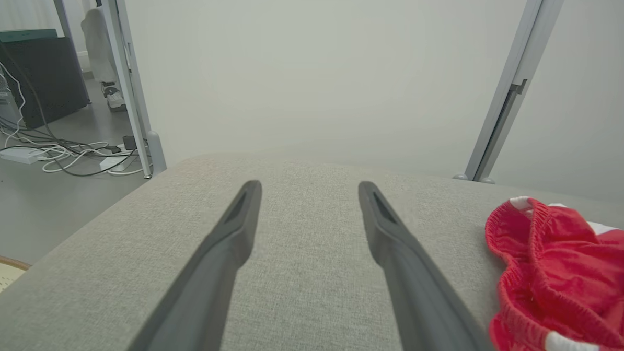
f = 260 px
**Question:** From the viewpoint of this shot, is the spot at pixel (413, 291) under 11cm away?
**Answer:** Yes

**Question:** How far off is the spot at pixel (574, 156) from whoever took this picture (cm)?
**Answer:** 61.8cm.

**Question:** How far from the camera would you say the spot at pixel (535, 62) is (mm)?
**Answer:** I'd estimate 545mm.

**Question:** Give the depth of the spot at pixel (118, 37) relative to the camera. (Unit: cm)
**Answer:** I'd estimate 75.6cm.

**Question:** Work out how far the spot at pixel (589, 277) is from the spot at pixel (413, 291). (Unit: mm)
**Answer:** I get 241mm.

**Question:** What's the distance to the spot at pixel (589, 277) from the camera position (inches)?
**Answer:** Estimated at 7.5in.

